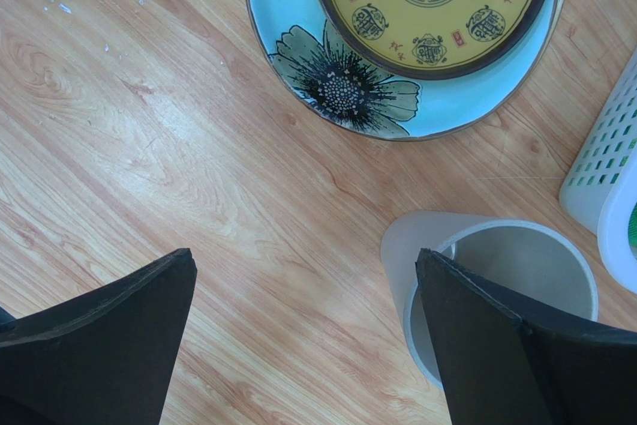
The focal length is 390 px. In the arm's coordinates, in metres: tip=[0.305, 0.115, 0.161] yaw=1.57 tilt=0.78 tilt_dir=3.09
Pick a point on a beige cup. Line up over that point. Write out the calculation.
Beige cup: at (513, 270)
Going straight down, the gripper lands at: (298, 217)
Error right in the picture ≈ 0.120 m
Error up in the picture ≈ -0.022 m
Picture right, in the arm's axes = (cos(yaw), sin(yaw)) = (cos(1.57), sin(1.57)) = (0.001, 1.000)
Picture up, in the arm's axes = (-sin(yaw), cos(yaw)) = (-1.000, 0.001)
Move = error right × picture right + error up × picture up = 0.120 × (0.001, 1.000) + (-0.022) × (-1.000, 0.001) = (0.022, 0.120) m
New position = tip + move = (0.305, 0.115) + (0.022, 0.120) = (0.327, 0.235) m
Distance to move = √(0.022² + 0.120²) = 0.122 m
Already lined up (within 0.02 m)? 0.122 ≥ 0.02, so no
